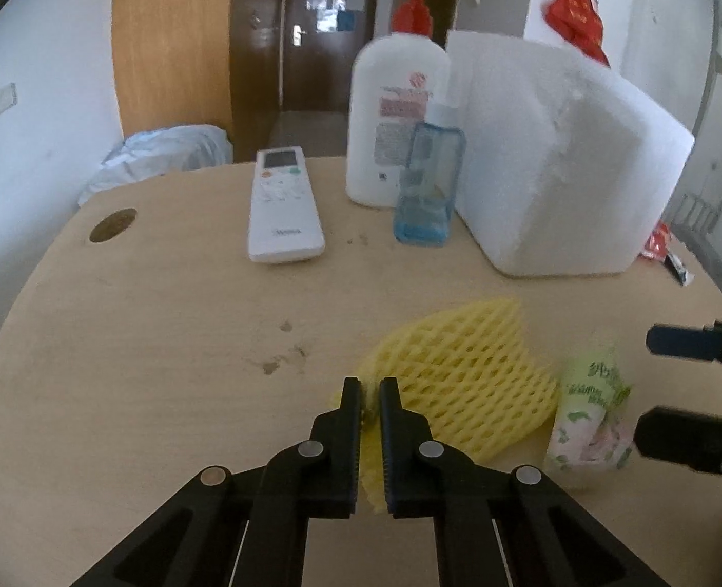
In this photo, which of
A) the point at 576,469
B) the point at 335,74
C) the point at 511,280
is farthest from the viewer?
the point at 335,74

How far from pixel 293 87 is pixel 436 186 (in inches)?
147.07

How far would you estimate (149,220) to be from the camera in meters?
0.24

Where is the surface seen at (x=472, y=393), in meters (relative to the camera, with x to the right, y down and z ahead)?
(0.047, 0.042, 0.123)

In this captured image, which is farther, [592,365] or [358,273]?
[358,273]

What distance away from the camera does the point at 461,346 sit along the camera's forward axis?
0.448 feet

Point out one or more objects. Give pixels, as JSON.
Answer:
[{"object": "yellow foam fruit net", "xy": [461, 385]}]

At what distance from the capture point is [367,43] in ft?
9.06

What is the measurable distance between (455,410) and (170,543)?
11.0 centimetres

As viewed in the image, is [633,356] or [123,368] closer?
[123,368]

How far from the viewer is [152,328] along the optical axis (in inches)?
6.21

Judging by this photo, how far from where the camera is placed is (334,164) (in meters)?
0.31

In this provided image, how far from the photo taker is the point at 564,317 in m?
0.18

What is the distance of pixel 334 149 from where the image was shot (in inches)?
90.95

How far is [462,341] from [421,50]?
0.621ft

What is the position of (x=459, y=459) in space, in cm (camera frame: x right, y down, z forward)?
(2.6, 4.3, 7.1)

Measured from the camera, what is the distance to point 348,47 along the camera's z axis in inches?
109.10

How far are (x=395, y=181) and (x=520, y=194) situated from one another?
0.10 meters
